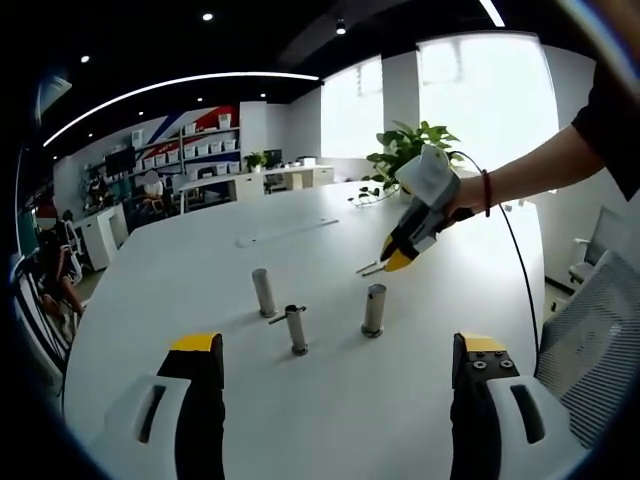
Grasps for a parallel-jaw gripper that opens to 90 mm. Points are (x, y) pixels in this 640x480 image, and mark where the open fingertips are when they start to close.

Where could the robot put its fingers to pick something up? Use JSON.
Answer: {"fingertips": [[357, 310], [390, 310]]}

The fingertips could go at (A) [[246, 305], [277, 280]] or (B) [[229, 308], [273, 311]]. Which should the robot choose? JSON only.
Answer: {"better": "A", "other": "misses"}

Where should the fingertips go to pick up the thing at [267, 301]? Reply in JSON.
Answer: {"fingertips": [[243, 291], [285, 292]]}

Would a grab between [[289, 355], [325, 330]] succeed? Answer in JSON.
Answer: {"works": false, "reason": "slips"}

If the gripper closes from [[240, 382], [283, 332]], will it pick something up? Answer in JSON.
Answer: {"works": false, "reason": "finger_hits_object"}

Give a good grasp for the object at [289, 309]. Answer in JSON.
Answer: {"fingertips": [[275, 342], [310, 318]]}

